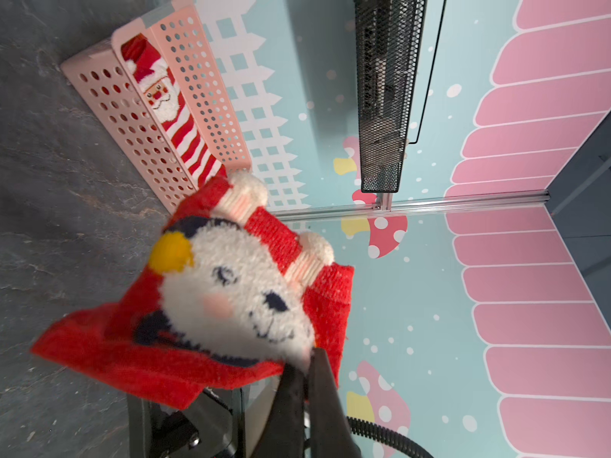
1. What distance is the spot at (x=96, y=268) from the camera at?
30.1 cm.
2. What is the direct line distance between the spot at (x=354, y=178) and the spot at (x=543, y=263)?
59.6 cm.
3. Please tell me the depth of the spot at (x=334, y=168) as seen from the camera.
79.6 cm.
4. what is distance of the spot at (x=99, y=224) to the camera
30.5 cm.
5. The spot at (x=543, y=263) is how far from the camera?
75.6 cm.
